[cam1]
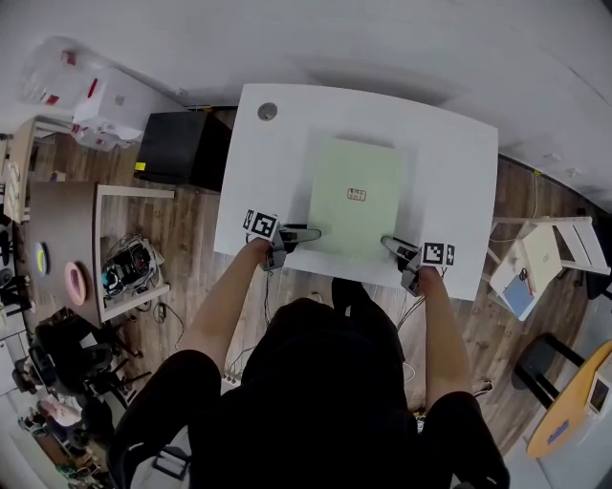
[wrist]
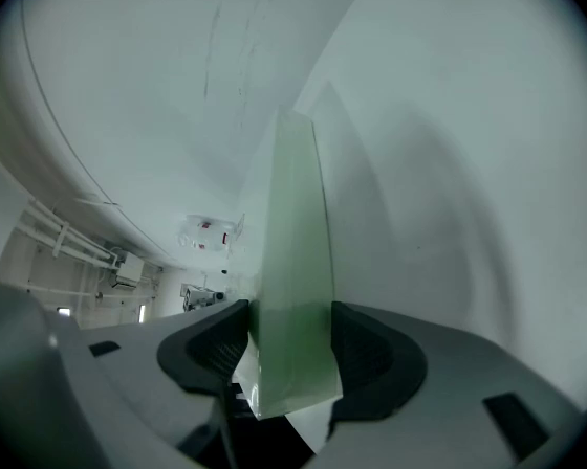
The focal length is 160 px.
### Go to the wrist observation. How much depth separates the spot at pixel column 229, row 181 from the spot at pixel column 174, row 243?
1111 mm

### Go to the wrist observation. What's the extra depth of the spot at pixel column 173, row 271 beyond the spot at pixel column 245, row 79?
4222 mm

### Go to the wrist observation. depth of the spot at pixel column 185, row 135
564 mm

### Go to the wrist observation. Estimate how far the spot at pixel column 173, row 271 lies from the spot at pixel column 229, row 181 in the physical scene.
5492 mm

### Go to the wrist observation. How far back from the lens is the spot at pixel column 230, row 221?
1413 mm

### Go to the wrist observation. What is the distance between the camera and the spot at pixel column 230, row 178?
872 mm

